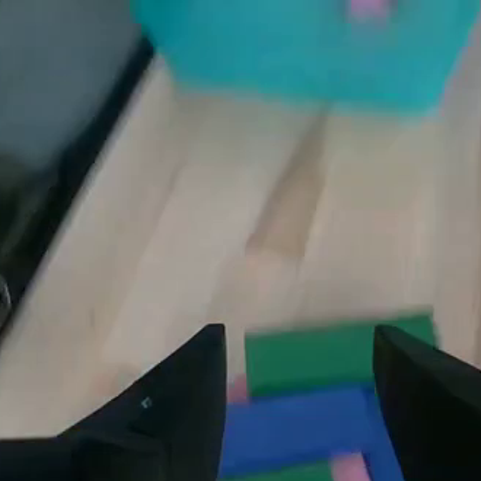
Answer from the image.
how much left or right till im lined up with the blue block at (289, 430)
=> left: 0.4 centimeters
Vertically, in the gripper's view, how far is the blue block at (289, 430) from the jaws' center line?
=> down: 5.9 centimeters
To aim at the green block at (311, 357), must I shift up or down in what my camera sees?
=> down
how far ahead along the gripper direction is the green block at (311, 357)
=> around 6.0 centimeters
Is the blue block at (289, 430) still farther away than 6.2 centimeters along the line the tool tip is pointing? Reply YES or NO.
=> NO
